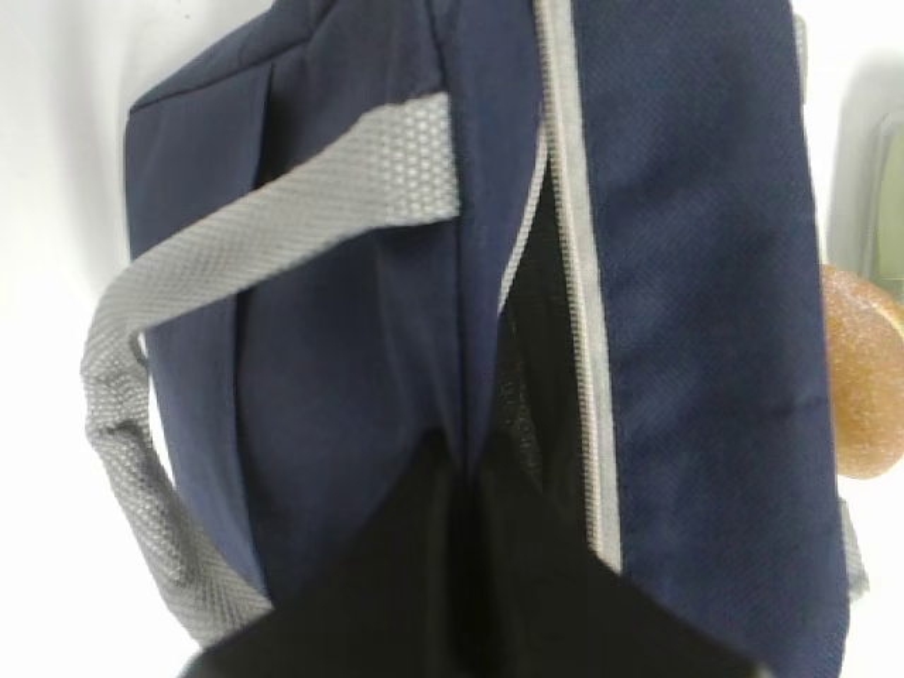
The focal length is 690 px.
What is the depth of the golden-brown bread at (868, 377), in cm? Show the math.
Real size ≈ 9.0 cm
Opposite edges: (861, 280), (877, 475)
Apparent size = sqrt((877 - 861)^2 + (475 - 280)^2) = 196 px
Depth = focal length * real size / apparent size = 690 * 9.0 / 196 = 31.7 cm
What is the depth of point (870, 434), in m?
0.309
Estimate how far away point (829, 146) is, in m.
0.358
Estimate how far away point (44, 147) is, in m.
0.263
